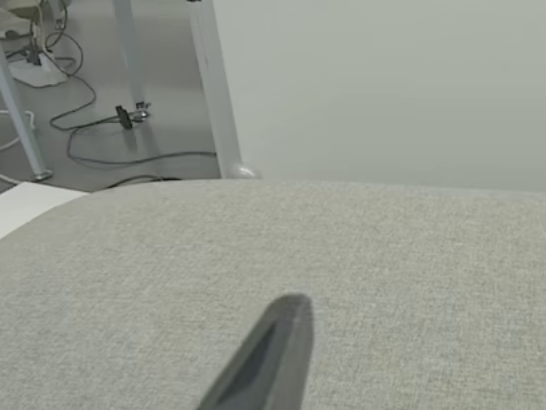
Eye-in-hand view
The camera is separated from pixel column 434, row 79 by 62 centimetres.
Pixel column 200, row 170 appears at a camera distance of 141 centimetres.
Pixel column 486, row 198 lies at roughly 41 centimetres from the camera.
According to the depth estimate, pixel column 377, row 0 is 61 centimetres from the camera.
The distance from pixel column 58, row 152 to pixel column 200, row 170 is 36 centimetres.
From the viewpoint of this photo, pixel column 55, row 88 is 201 centimetres away.
